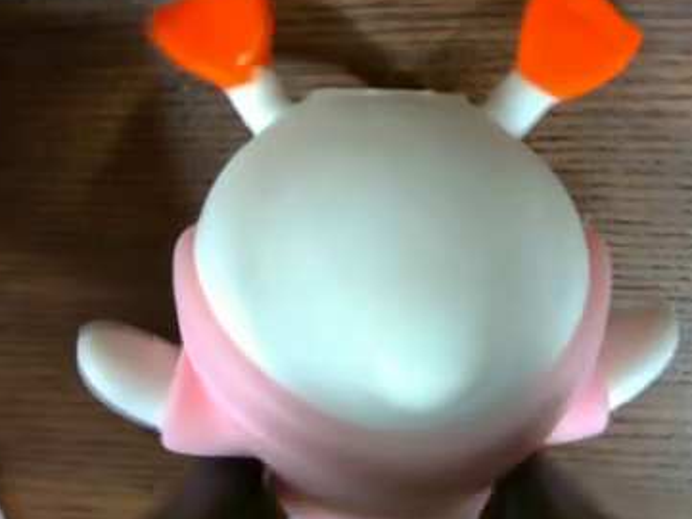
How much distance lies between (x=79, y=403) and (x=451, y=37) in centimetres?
10.1

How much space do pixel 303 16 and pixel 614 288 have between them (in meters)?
0.067

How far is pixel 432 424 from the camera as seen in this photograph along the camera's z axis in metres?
0.065

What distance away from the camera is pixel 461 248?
65 mm

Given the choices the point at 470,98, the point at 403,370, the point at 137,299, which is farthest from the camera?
the point at 137,299

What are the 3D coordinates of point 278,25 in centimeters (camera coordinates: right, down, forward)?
(-1.0, -3.5, 9.2)

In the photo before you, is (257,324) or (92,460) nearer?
(257,324)

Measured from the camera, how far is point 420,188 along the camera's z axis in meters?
0.066

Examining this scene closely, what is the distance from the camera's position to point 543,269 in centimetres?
6.8

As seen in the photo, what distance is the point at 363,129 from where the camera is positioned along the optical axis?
71mm

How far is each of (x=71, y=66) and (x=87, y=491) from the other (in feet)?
0.301

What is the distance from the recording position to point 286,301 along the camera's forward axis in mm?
67

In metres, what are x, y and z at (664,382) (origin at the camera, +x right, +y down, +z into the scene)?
(0.057, 0.022, 0.108)

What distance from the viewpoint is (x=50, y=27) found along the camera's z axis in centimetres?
9.8

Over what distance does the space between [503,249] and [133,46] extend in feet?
0.218

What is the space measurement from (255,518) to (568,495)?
1.54 inches

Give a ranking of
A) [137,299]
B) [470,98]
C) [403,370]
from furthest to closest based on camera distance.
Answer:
[137,299] → [470,98] → [403,370]

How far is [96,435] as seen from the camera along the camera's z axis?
0.134m

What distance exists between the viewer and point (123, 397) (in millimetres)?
85

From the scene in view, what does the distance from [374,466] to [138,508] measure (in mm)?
95

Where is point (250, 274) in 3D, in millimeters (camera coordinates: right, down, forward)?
(-10, 2, 69)

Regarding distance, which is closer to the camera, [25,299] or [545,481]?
[545,481]

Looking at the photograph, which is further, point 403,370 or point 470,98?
point 470,98
